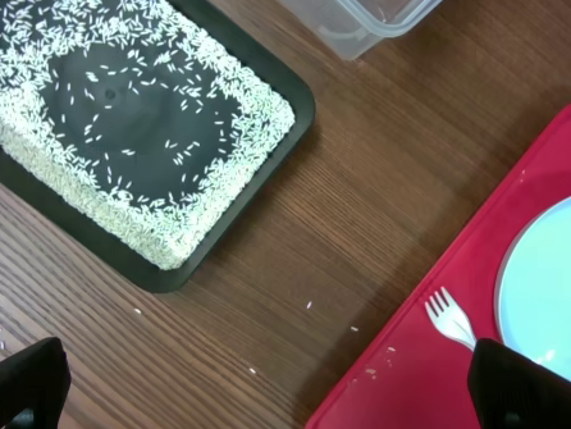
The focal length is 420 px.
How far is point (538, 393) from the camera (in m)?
0.071
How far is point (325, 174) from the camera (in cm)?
33.8
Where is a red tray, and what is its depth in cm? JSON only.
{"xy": [397, 398], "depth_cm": 35.6}
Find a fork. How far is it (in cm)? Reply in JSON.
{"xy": [448, 319], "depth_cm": 35.0}
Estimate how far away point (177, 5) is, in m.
0.316
